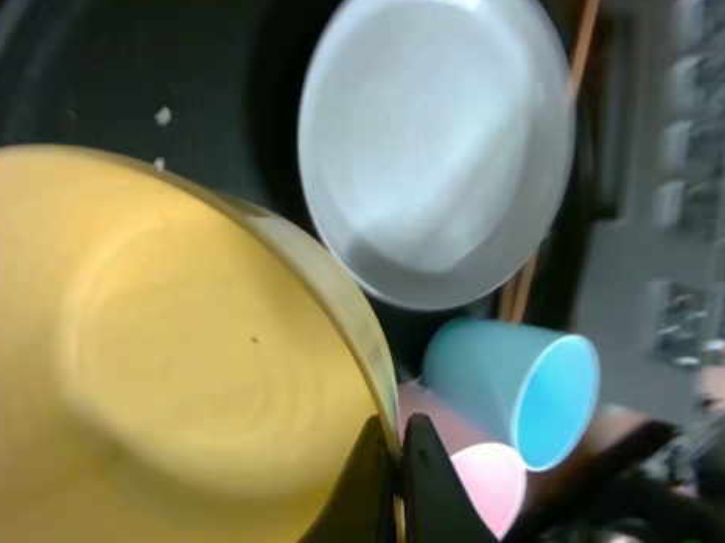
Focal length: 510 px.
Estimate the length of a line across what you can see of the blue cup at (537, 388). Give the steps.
Real size ~ 9.9 cm
Endpoints: (452, 320), (585, 426)
Size in the image = sqrt((585 - 452)**2 + (426 - 320)**2) = 170 px
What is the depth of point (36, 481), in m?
0.122
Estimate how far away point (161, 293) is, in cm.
12.7
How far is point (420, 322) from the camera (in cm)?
31.7
